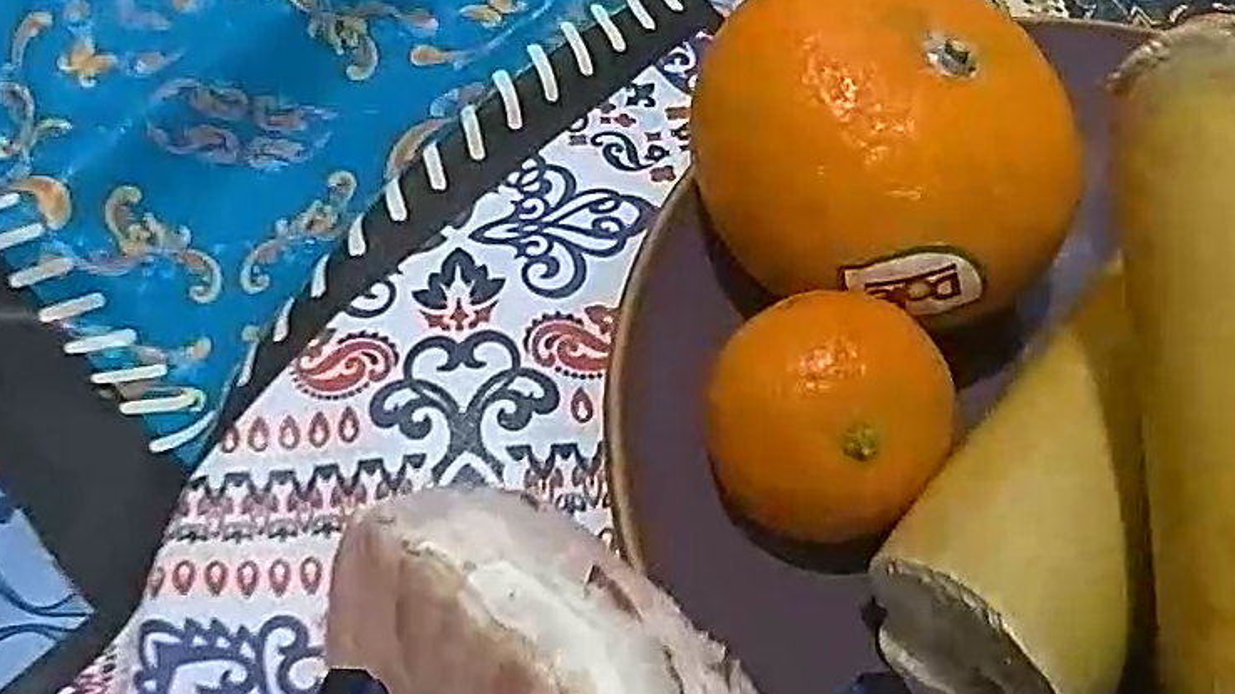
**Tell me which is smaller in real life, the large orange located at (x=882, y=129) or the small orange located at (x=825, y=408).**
small orange

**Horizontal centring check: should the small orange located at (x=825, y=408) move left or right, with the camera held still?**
left

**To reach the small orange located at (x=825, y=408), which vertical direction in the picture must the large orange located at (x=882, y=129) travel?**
down

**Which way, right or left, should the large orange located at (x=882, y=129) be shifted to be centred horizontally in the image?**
left

